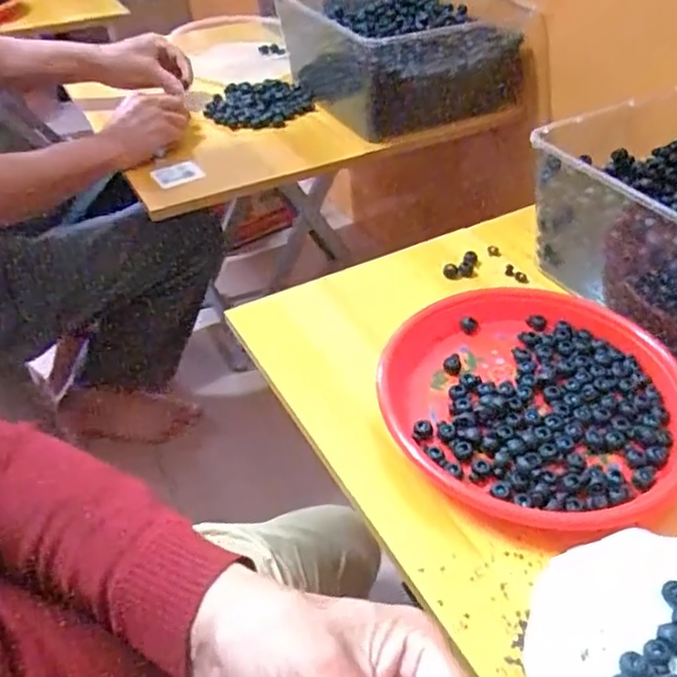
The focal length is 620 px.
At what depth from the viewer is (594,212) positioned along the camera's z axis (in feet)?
1.895

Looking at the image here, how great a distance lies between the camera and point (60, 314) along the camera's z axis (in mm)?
966

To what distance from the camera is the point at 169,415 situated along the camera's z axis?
3.770ft

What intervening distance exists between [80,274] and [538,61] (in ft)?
2.557

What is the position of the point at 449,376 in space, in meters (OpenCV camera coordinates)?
(0.097, 0.033, 0.536)

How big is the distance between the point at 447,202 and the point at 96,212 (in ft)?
3.053

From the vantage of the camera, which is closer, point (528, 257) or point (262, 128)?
point (528, 257)

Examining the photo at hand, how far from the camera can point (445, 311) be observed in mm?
581

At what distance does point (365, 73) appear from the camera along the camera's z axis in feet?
2.938

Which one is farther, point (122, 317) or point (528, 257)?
point (122, 317)

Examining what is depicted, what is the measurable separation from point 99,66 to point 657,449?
34.56 inches

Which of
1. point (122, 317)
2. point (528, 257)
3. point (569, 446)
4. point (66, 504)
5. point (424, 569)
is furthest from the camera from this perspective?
point (122, 317)

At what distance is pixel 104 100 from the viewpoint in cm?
100.4

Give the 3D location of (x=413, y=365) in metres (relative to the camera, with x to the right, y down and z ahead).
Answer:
(0.070, 0.026, 0.579)

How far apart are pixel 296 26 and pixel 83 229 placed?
1.580 feet

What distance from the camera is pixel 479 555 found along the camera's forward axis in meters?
0.423

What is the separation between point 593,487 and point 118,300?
0.784m

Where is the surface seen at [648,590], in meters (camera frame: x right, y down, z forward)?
(0.199, 0.162, 0.386)

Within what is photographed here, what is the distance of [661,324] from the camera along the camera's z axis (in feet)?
1.794

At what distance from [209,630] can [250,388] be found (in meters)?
0.941

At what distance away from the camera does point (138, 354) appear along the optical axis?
1.069 metres

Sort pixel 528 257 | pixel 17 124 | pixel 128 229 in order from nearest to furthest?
1. pixel 528 257
2. pixel 128 229
3. pixel 17 124

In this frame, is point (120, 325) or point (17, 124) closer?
point (120, 325)
